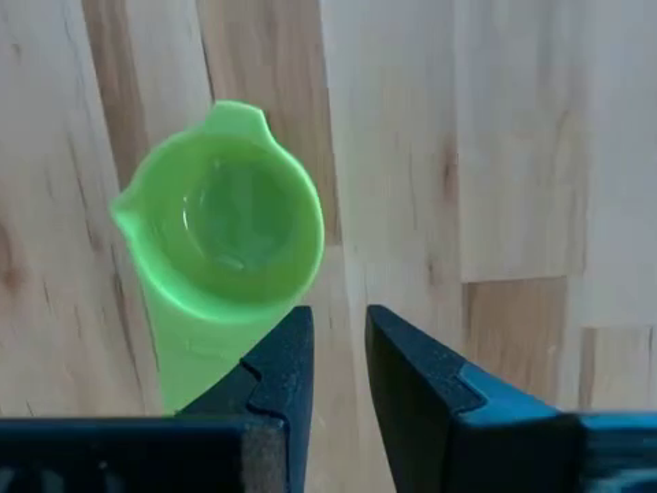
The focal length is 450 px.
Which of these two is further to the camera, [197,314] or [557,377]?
[557,377]

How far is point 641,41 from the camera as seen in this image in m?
0.15

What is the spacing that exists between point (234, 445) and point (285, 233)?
13.5 cm

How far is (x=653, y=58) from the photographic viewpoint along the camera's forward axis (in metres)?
0.15

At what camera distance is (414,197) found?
16.7 centimetres

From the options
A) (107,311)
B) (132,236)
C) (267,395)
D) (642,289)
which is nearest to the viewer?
(267,395)

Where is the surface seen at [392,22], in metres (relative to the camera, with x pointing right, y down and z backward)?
(0.022, -0.077, -0.153)

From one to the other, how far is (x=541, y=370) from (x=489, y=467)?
0.15 meters

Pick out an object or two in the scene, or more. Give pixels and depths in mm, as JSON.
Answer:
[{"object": "green cup", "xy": [221, 245], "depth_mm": 174}]

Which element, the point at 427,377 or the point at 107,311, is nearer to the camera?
the point at 427,377

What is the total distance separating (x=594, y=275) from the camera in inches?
6.68

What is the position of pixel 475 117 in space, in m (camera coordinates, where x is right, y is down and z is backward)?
(0.051, -0.045, -0.159)

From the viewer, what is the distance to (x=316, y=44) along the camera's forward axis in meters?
0.16

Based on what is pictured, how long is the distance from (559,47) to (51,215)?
0.20m

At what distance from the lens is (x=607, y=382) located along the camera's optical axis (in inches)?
7.09

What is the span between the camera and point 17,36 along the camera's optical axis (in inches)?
6.40

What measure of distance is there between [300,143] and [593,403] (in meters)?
0.15

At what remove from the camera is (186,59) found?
0.16m
